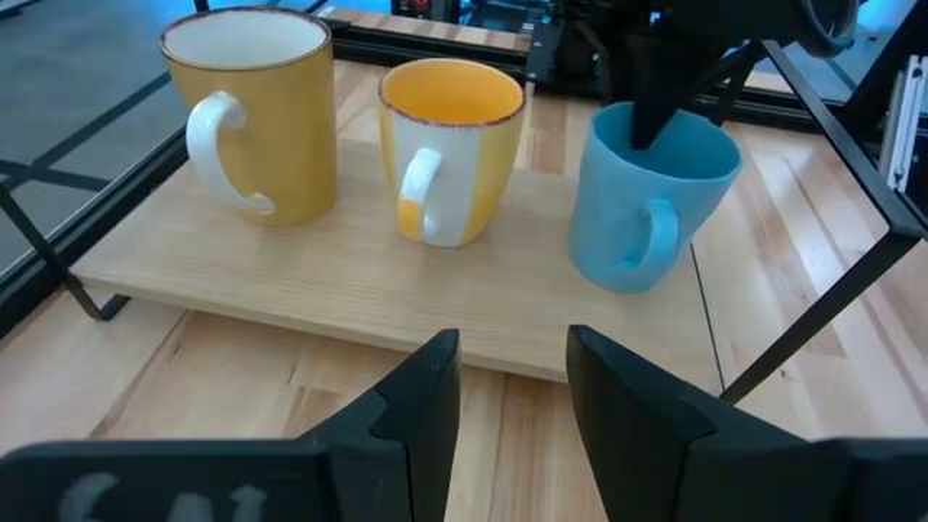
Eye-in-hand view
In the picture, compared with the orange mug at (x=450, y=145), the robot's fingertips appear lower.
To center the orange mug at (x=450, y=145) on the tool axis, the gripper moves 0.02 m to the left and 0.03 m up.
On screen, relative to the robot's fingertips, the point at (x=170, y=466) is lower.
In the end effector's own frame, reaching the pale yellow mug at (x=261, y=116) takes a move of 0.13 m to the left, 0.04 m up and 0.18 m forward.
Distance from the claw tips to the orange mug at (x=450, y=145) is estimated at 0.17 m.
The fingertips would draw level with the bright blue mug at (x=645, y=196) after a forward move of 0.16 m.
